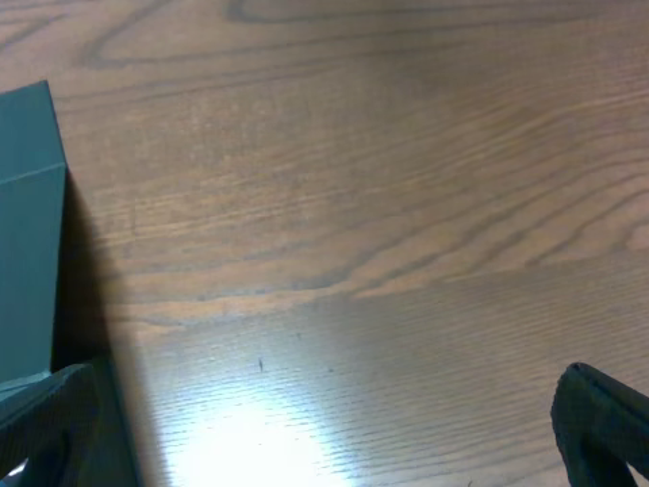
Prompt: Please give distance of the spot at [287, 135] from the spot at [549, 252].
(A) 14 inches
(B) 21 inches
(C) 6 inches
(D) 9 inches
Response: D

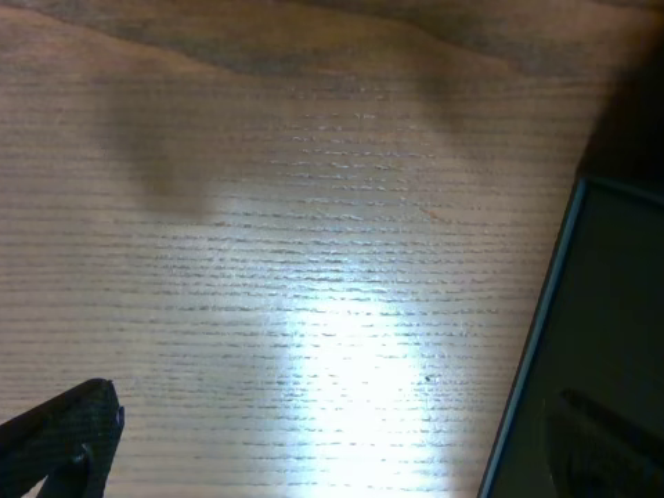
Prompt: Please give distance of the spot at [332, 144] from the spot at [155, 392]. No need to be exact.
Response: 4 inches

